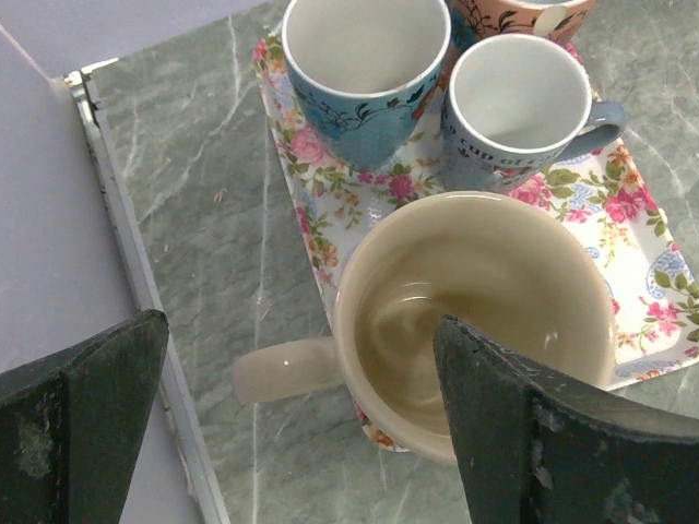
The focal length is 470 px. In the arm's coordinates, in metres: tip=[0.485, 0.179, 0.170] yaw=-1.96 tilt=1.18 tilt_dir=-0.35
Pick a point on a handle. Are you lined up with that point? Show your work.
Handle: at (287, 370)
Where the gripper would land if lowered vertically: (308, 335)
Offset right in the picture ≈ -0.007 m
Offset up in the picture ≈ -0.014 m
Picture right, in the arm's axes = (cos(yaw), sin(yaw)) = (cos(-1.96), sin(-1.96)) = (-0.379, -0.925)
Picture up, in the arm's axes = (-sin(yaw), cos(yaw)) = (0.925, -0.379)
Move = offset right × picture right + offset up × picture up = -0.007 × (-0.379, -0.925) + (-0.014) × (0.925, -0.379) = (-0.010, 0.012) m
Target = tip + move = (0.485, 0.179) + (-0.010, 0.012) = (0.475, 0.191) m
Length of the move = √((-0.010)² + 0.012²) = 0.016 m
Lined up (within 0.02 m)? 0.016 < 0.02, so yes
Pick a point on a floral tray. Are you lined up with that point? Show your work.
Floral tray: at (589, 190)
Where the gripper would land if lowered vertically: (308, 335)
Offset right in the picture ≈ 0.171 m
Offset up in the picture ≈ 0.111 m
Picture right, in the arm's axes = (cos(yaw), sin(yaw)) = (cos(-1.96), sin(-1.96)) = (-0.379, -0.925)
Picture up, in the arm's axes = (-sin(yaw), cos(yaw)) = (0.925, -0.379)
Move = offset right × picture right + offset up × picture up = 0.171 × (-0.379, -0.925) + 0.111 × (0.925, -0.379) = (0.038, -0.200) m
Target = tip + move = (0.485, 0.179) + (0.038, -0.200) = (0.523, -0.021) m
Length of the move = √(0.038² + (-0.200)²) = 0.204 m
Lined up (within 0.02 m)? 0.204 ≥ 0.02, so no
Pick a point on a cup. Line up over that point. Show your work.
Cup: at (364, 46)
Where the gripper would land if lowered vertically: (308, 335)
Offset right in the picture ≈ 0.025 m
Offset up in the picture ≈ 0.161 m
Picture right, in the arm's axes = (cos(yaw), sin(yaw)) = (cos(-1.96), sin(-1.96)) = (-0.379, -0.925)
Picture up, in the arm's axes = (-sin(yaw), cos(yaw)) = (0.925, -0.379)
Move = offset right × picture right + offset up × picture up = 0.025 × (-0.379, -0.925) + 0.161 × (0.925, -0.379) = (0.139, -0.084) m
Target = tip + move = (0.485, 0.179) + (0.139, -0.084) = (0.624, 0.095) m
Length of the move = √(0.139² + (-0.084)²) = 0.162 m
Already lined up (within 0.02 m)? 0.162 ≥ 0.02, so no
